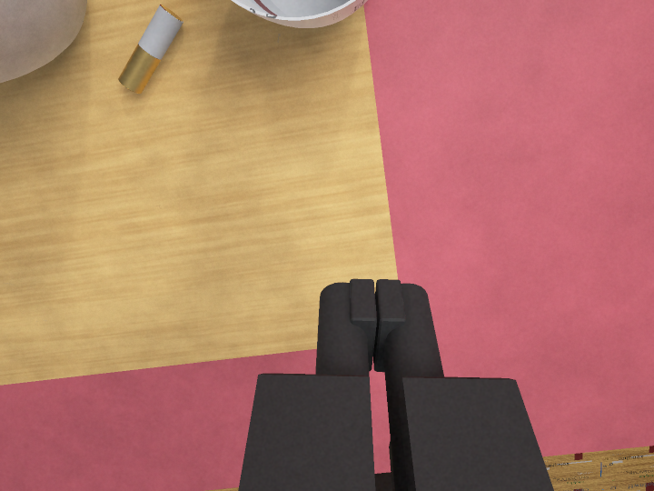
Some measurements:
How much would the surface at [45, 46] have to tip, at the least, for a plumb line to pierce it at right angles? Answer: approximately 79 deg
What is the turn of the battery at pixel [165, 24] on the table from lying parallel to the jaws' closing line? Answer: approximately 51 deg
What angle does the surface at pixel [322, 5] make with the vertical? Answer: approximately 90 deg
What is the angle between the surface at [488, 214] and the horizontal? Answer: approximately 0 deg
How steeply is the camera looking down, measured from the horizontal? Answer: approximately 69 deg
